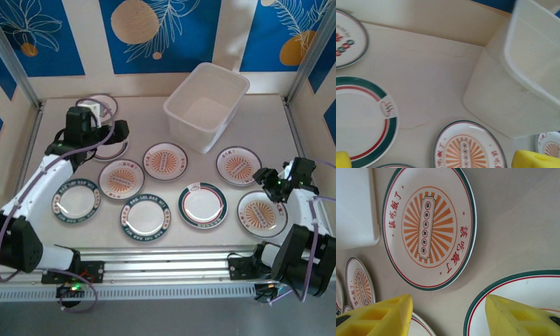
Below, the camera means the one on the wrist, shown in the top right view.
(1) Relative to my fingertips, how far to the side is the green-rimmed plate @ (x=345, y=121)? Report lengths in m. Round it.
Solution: I'd say 0.15 m left.
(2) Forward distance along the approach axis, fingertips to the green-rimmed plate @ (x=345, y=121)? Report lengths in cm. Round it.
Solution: Still 18 cm.
